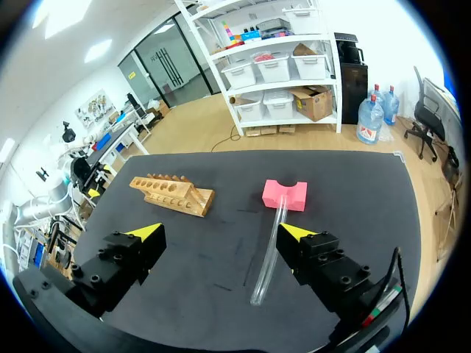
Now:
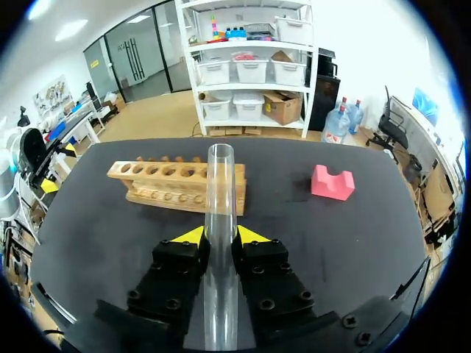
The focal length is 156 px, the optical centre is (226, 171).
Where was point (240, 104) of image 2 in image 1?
[269, 103]
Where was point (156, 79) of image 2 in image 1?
[195, 83]
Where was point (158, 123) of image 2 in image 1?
[200, 126]
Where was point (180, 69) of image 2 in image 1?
hidden
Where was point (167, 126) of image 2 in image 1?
[208, 129]
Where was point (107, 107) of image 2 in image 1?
[151, 114]
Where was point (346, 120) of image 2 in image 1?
[378, 110]
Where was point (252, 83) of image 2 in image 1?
[277, 82]
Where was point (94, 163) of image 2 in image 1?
[130, 173]
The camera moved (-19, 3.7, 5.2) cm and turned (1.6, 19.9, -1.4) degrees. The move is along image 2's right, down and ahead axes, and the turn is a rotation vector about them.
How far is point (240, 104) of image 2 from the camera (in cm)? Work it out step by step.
Same point in image 1: (269, 103)
Lens distortion: too large to triangulate
Estimated depth ~ 139.9 cm
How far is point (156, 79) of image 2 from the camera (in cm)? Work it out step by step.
Same point in image 1: (195, 83)
Lens distortion: too large to triangulate
Estimated depth ~ 284.5 cm
